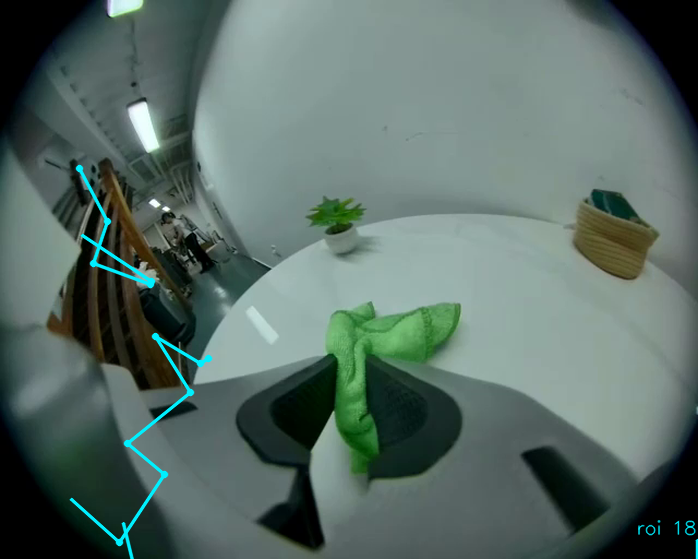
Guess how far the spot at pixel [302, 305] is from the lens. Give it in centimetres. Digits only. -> 21.8
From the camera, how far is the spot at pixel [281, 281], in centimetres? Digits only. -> 28.2
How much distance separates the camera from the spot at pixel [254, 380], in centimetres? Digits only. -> 6.2
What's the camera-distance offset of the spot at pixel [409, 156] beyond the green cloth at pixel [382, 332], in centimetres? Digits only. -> 23.6
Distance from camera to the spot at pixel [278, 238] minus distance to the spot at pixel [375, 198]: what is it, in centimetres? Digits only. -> 73.4
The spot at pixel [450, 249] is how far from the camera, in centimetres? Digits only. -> 23.3
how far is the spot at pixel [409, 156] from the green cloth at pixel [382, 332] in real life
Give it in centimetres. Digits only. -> 43.5
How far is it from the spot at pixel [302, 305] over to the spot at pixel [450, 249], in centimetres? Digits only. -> 23.9
